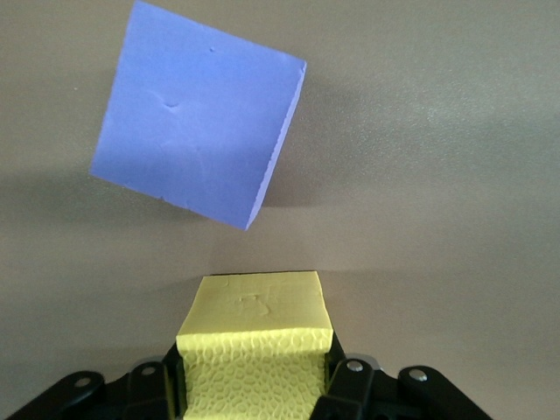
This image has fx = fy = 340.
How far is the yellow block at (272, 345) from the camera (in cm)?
12.5
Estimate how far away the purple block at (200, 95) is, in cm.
11.2
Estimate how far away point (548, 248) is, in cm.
18.1
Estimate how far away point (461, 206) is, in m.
0.177
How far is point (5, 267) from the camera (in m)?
0.184
